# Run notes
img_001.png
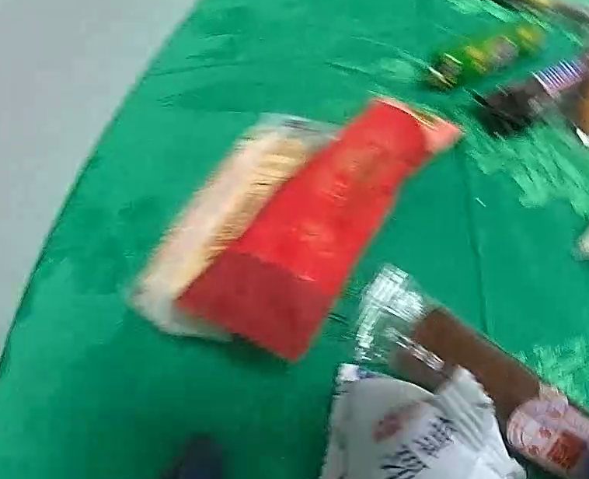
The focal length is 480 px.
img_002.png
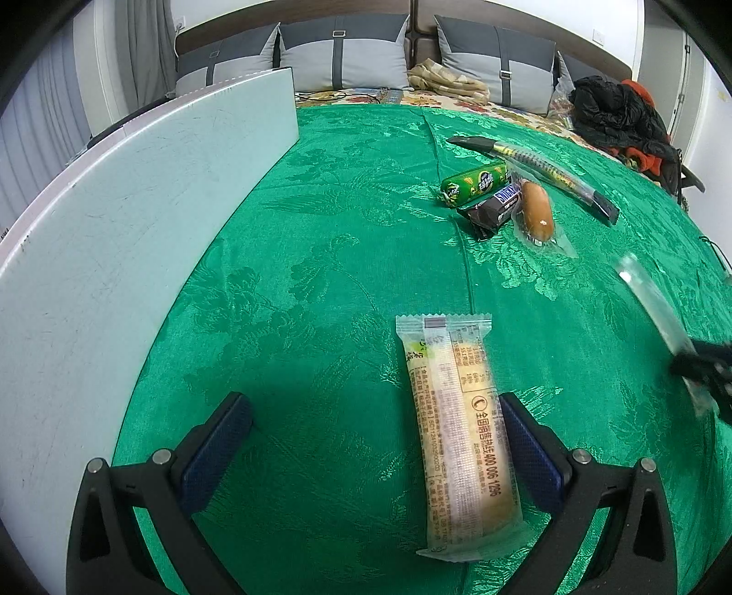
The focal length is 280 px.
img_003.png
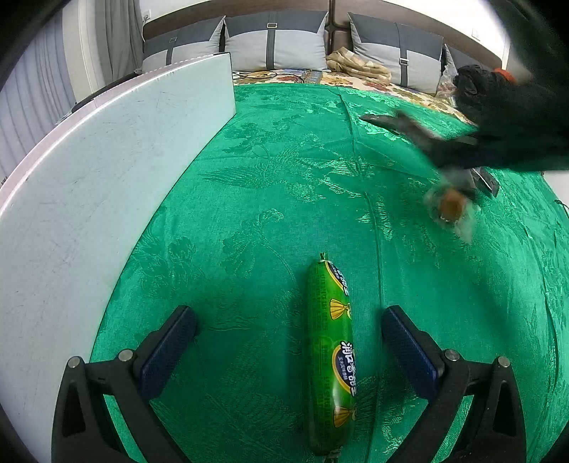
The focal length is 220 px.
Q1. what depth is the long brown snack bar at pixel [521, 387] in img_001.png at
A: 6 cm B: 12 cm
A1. B: 12 cm

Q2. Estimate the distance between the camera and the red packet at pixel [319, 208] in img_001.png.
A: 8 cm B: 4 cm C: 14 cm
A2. C: 14 cm

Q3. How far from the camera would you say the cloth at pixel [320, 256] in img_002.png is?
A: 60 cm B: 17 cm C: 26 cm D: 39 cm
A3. B: 17 cm

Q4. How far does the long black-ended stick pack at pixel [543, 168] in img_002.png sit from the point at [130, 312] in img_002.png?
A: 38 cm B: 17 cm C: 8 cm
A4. A: 38 cm

